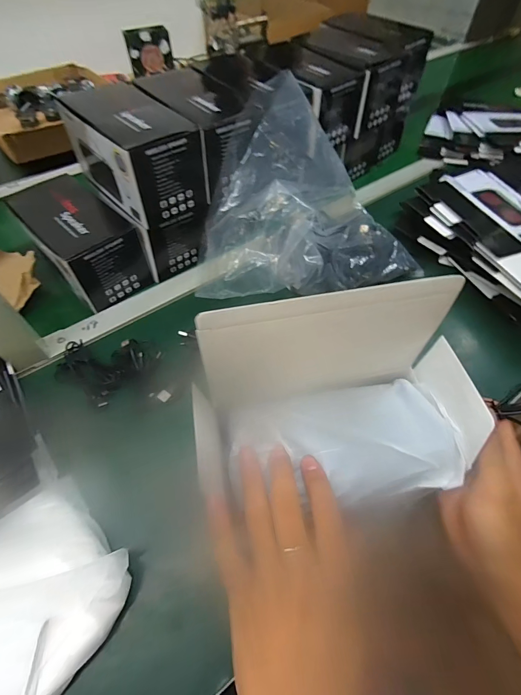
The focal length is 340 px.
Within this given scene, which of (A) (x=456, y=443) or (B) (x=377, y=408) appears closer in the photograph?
(A) (x=456, y=443)

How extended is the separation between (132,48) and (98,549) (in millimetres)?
1277

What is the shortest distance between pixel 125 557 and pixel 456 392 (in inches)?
12.60

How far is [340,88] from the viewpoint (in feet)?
1.761

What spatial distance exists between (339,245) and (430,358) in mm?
231

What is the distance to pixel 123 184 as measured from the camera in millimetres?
442

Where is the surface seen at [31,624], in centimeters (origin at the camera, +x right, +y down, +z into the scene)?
(-18.5, 22.3, 27.3)

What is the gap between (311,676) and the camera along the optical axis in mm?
181

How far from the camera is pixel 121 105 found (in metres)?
0.442

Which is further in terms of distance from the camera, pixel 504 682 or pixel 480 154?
pixel 480 154

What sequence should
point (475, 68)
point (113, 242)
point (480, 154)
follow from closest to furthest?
point (113, 242)
point (480, 154)
point (475, 68)

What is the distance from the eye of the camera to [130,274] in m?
0.505

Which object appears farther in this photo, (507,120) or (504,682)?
(507,120)

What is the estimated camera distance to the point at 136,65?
1016 millimetres

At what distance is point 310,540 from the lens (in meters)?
0.218

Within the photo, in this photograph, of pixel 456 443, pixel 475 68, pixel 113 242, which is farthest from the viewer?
pixel 475 68

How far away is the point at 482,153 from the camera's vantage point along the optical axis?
2.440 feet

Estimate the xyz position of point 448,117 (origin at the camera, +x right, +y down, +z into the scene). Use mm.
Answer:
(460, -563, 831)

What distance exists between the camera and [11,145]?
2.224 ft

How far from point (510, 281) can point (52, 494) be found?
61.0 cm

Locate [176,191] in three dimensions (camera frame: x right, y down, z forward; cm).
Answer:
(-11.2, -20.9, 45.3)

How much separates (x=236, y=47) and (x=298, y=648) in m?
1.428

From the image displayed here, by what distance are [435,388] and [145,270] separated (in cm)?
42.8
